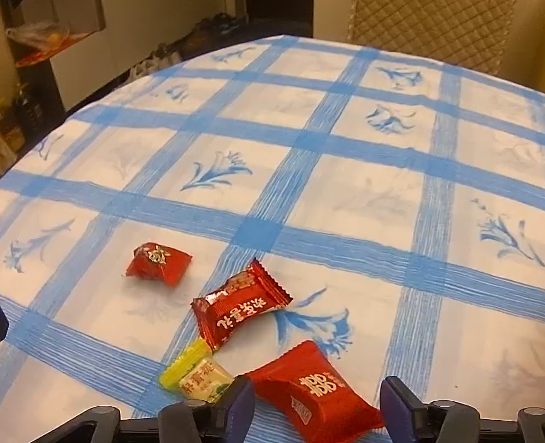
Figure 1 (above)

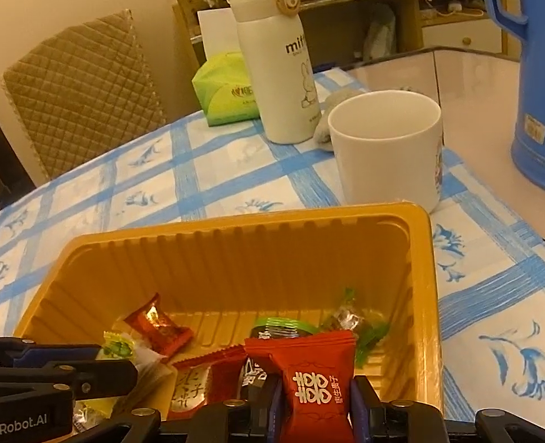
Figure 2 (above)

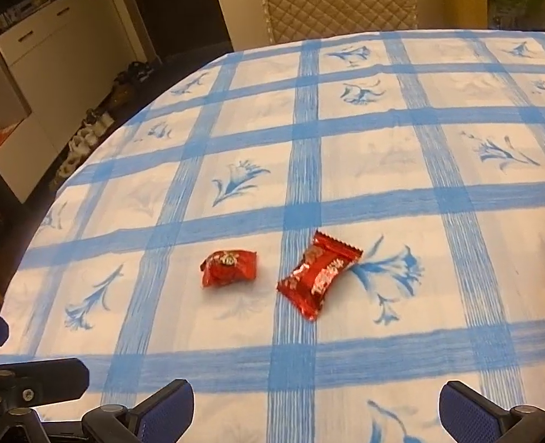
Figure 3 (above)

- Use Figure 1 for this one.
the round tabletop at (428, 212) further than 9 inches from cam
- yes
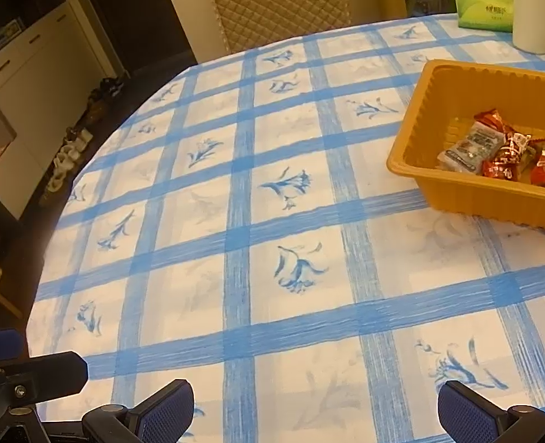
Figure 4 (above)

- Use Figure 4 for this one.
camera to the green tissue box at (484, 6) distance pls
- The camera is 23 inches from the green tissue box at (484, 6).
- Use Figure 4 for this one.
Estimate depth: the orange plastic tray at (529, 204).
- 12 inches.
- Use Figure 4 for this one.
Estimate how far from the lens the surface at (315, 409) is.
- Its depth is about 11 inches.
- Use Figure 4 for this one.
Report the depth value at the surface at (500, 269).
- Depth: 12 inches.
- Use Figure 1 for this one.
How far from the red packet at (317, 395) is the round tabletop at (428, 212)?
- Roughly 7 inches.
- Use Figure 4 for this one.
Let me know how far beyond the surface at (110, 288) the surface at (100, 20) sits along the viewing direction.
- Just about 96 inches.
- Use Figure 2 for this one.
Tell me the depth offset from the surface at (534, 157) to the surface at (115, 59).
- About 30 inches further away.
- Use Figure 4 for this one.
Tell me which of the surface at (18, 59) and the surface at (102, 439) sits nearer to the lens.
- The surface at (102, 439) is the nearer one.
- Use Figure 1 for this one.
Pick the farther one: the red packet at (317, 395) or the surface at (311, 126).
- Farther: the surface at (311, 126)
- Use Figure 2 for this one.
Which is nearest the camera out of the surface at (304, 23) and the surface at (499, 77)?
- It's the surface at (499, 77).
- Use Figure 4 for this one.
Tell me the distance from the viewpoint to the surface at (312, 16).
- Maybe 49 inches.
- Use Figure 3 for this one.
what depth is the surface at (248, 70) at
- 21 inches.
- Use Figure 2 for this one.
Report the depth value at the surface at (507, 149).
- The surface at (507, 149) sits about 14 inches away.
